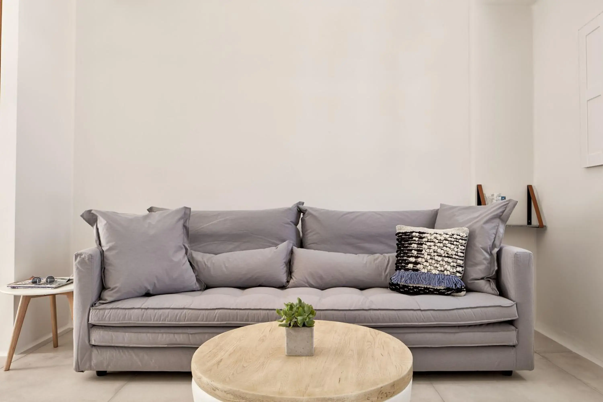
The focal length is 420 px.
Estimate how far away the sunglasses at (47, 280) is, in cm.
264.8
